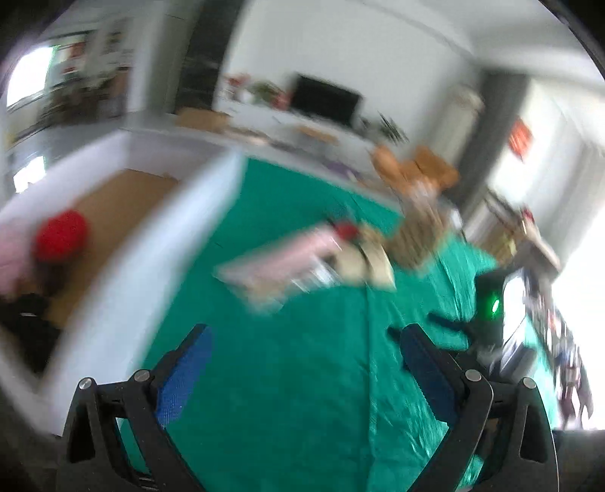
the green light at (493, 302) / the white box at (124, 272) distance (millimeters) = 285
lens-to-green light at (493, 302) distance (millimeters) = 124
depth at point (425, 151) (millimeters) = 2030
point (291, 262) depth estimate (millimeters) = 291
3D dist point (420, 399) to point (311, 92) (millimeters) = 2972
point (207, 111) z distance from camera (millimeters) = 2142
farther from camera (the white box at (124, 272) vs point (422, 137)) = point (422, 137)
